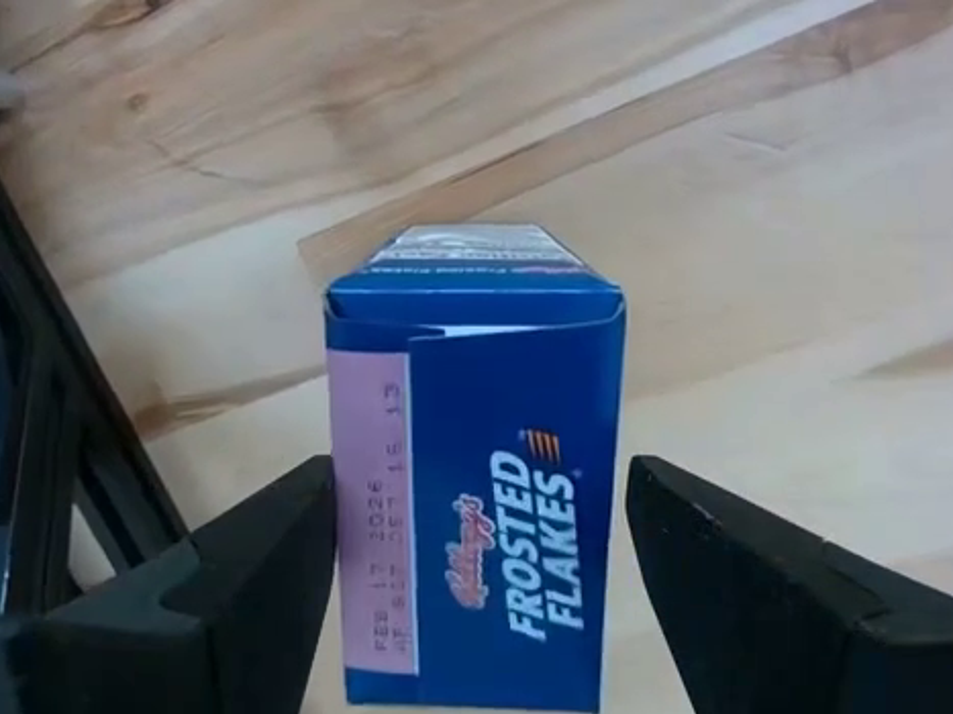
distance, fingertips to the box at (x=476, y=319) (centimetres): 3.2
